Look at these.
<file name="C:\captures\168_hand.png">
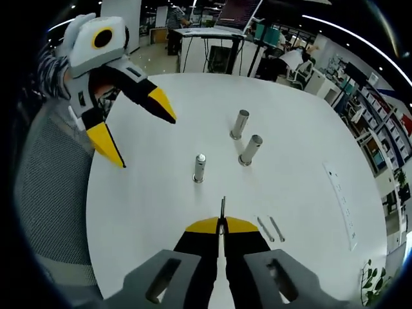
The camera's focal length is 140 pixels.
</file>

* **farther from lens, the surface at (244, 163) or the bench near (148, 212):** the surface at (244, 163)
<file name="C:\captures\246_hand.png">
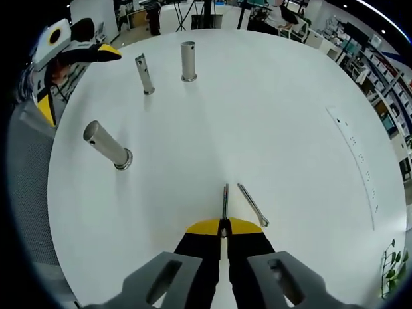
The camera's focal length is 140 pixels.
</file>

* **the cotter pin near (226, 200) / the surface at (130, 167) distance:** 11 cm
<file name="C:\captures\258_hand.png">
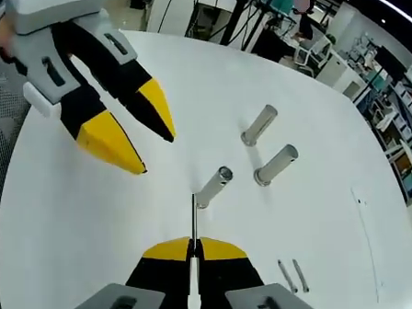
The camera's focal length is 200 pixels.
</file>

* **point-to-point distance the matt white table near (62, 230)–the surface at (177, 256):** 12 cm
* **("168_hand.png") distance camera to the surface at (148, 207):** 18 cm
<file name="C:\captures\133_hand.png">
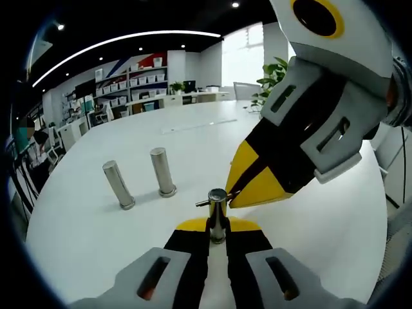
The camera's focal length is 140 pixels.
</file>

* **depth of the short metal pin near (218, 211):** 10 cm
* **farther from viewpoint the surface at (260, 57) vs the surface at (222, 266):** the surface at (260, 57)
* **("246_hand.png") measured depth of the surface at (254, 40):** 32 cm
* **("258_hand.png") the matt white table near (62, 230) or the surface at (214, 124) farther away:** the surface at (214, 124)
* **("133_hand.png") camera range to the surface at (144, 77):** 373 cm
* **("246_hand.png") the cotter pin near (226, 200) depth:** 13 cm
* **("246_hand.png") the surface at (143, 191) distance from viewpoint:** 13 cm
